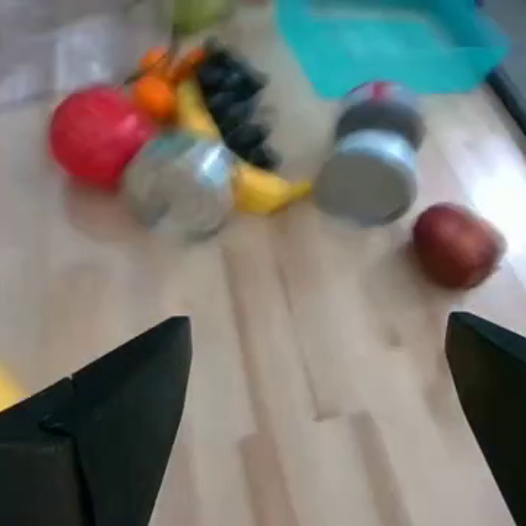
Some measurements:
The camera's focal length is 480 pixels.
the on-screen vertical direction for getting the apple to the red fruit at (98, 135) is up
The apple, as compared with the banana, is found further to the right in the image.
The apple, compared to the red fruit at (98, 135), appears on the right side in the image.
